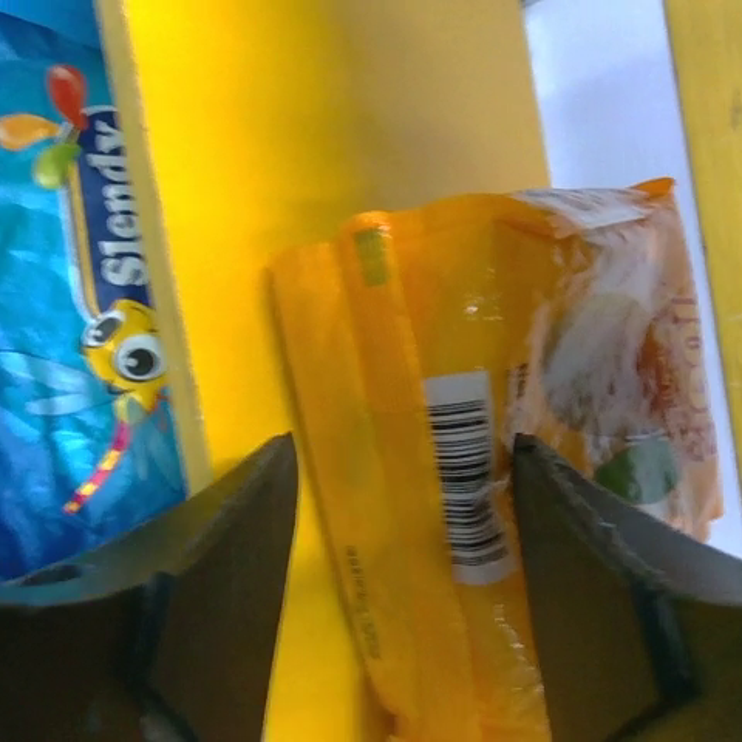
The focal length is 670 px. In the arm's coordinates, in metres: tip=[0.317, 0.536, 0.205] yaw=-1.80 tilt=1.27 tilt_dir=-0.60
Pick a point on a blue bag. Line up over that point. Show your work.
Blue bag: at (34, 347)
Where the gripper would land: (403, 448)
Gap right in the image ≈ -0.027 m
Gap up in the image ≈ 0.043 m
Image right, in the arm's axes = (cos(yaw), sin(yaw)) = (cos(-1.80), sin(-1.80)) = (-0.227, -0.974)
Image up, in the arm's axes = (-sin(yaw), cos(yaw)) = (0.974, -0.227)
Move = gap right · image right + gap up · image up = -0.027 · (-0.227, -0.974) + 0.043 · (0.974, -0.227) = (0.048, 0.017) m
Target = tip + move = (0.317, 0.536) + (0.048, 0.017) = (0.365, 0.553) m
Length of the move = √(0.048² + 0.017²) = 0.051 m
Lined up already (within 0.02 m)? 0.051 ≥ 0.02, so no
